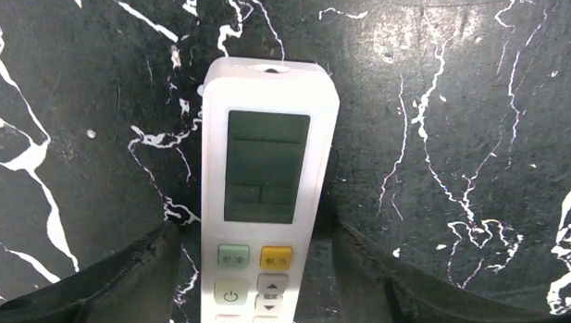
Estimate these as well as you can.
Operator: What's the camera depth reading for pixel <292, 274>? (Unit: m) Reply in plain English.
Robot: Pixel <292, 274> appears at a camera distance of 0.136 metres.
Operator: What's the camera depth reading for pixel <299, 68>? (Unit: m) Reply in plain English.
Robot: Pixel <299, 68> appears at a camera distance of 0.111 metres.
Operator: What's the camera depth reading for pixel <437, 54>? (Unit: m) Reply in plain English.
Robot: Pixel <437, 54> appears at a camera distance of 0.120 metres.
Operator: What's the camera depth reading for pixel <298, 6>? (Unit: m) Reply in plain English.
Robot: Pixel <298, 6> appears at a camera distance of 0.109 metres.
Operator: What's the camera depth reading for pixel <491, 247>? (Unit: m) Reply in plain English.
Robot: Pixel <491, 247> appears at a camera distance of 0.164 metres.
